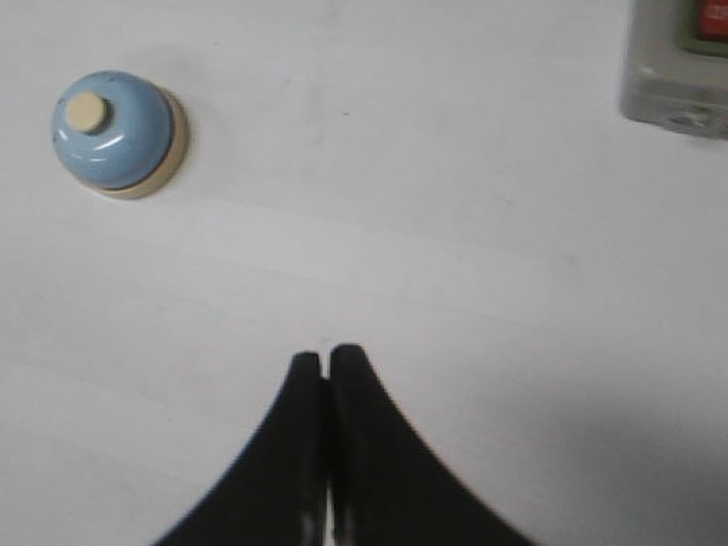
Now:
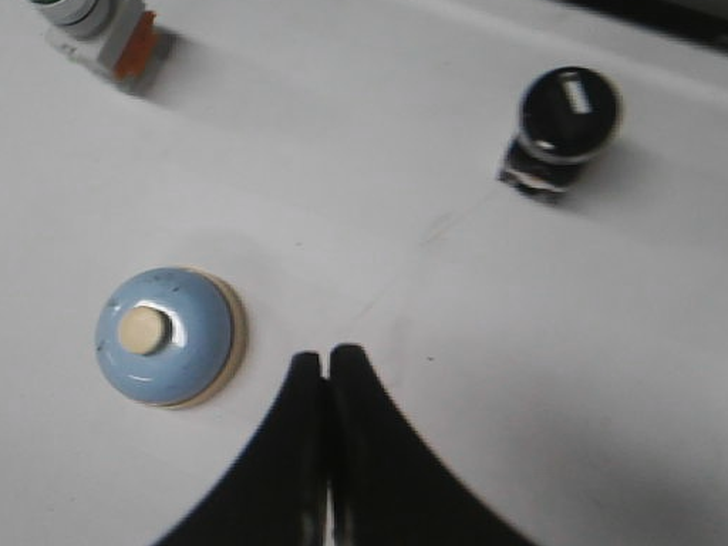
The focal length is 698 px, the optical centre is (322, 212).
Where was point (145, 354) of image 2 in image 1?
[91, 132]
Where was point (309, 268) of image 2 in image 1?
[229, 61]
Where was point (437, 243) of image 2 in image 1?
[334, 18]
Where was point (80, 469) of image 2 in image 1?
[61, 263]
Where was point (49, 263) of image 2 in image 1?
[4, 105]
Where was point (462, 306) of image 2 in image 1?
[363, 64]
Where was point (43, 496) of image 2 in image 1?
[33, 291]
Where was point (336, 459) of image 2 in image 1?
on the gripper
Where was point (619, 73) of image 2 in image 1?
out of view
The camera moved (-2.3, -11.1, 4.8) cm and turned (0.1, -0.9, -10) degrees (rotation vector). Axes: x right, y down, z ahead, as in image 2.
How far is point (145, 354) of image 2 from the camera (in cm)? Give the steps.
Match in image 1: (91, 132)
Lens distortion: small
With the camera's turn undone = (91, 132) rotated by (-0.1, 0.9, 10) degrees = (120, 96)
Parallax in y = 96 - 354 = -258 px
Pixels from centre = 96 - 212 = -116 px
Depth = (focal length * move down - pixels from centre * move ahead) / parallax = (698 * (-11.1) - (-116) * 4.8) / (-258) = (-7747.8 - (-556.8)) / (-258) = -7191 / (-258) = 27.9 cm
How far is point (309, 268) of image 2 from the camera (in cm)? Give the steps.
Match in image 1: (229, 61)
Lens distortion: small
With the camera's turn undone = (229, 61) rotated by (-0.1, 0.9, 10) degrees = (268, 50)
Parallax in y = 50 - 268 = -218 px
Pixels from centre = 50 - 212 = -162 px
Depth = (focal length * move down - pixels from centre * move ahead) / parallax = (698 * (-11.1) - (-162) * 4.8) / (-218) = (-7747.8 - (-777.6)) / (-218) = -6970.2 / (-218) = 32.0 cm
